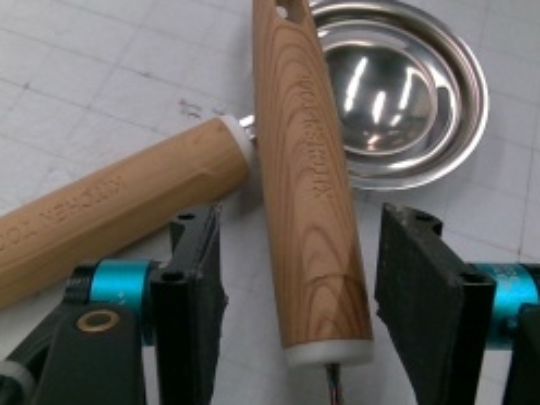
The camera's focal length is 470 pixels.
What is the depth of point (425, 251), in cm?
8.1
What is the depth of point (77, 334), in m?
0.06
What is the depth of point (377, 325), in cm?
13.0
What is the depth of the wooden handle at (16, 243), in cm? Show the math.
True size ≈ 2.1 cm
Opposite edges: (3, 216), (39, 288)
Size in the image = √((39 - 3)² + (288 - 216)²) = 80 px
Distance = focal length × true size / size in the image = 470 × 2.1 / 80 = 12.3 cm
